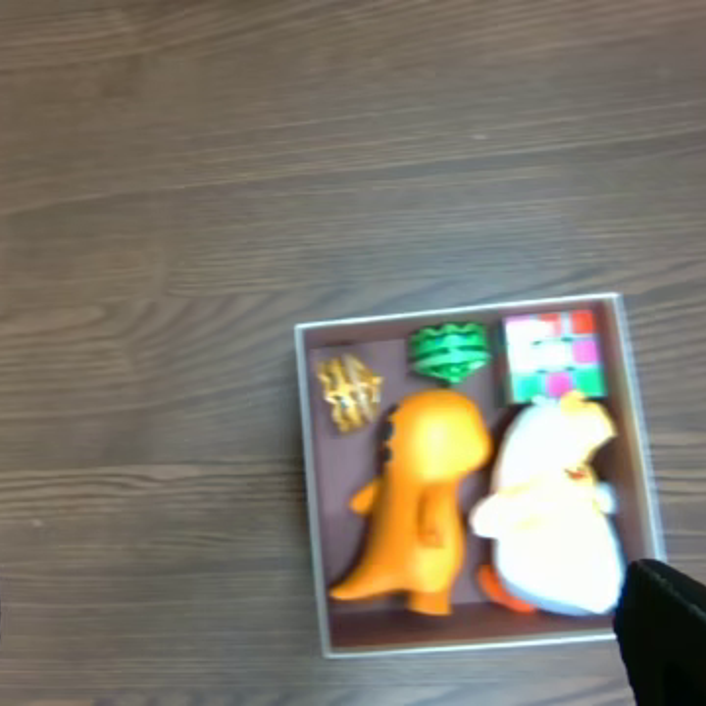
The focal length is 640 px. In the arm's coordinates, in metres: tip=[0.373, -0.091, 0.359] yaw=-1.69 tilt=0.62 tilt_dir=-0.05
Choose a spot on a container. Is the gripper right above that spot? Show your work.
Container: pixel (342, 465)
Going straight down, the gripper lands at: (333, 484)
Gap right in the image ≈ 0.006 m
Gap up in the image ≈ 0.014 m
Image right, in the arm's axes = (cos(yaw), sin(yaw)) = (cos(-1.69), sin(-1.69)) = (-0.119, -0.993)
Image up, in the arm's axes = (-sin(yaw), cos(yaw)) = (0.993, -0.119)
Move = gap right · image right + gap up · image up = 0.006 · (-0.119, -0.993) + 0.014 · (0.993, -0.119) = (0.013, -0.008) m
Goal = tip + move = (0.373, -0.091) + (0.013, -0.008) = (0.386, -0.099) m
Length of the move = √(0.013² + (-0.008)²) = 0.015 m
Lined up (within 0.02 m)? 0.015 < 0.02, so yes
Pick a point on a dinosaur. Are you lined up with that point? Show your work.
Dinosaur: pixel (410, 501)
Going straight down, the gripper lands at: (333, 484)
Gap right in the image ≈ 0.048 m
Gap up in the image ≈ -0.007 m
Image right, in the arm's axes = (cos(yaw), sin(yaw)) = (cos(-1.69), sin(-1.69)) = (-0.119, -0.993)
Image up, in the arm's axes = (-sin(yaw), cos(yaw)) = (0.993, -0.119)
Move = gap right · image right + gap up · image up = 0.048 · (-0.119, -0.993) + (-0.007) · (0.993, -0.119) = (-0.013, -0.047) m
Goal = tip + move = (0.373, -0.091) + (-0.013, -0.047) = (0.360, -0.138) m
Length of the move = √((-0.013)² + (-0.047)²) = 0.049 m
Lined up (within 0.02 m)? 0.049 ≥ 0.02, so no
